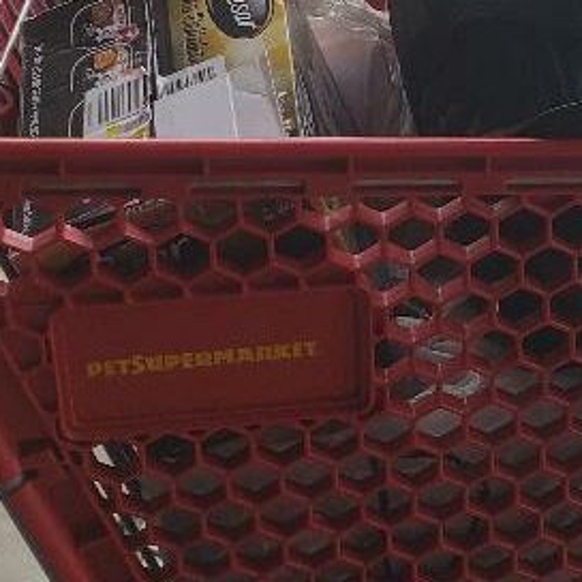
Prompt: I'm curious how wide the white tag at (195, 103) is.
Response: 0.05 m

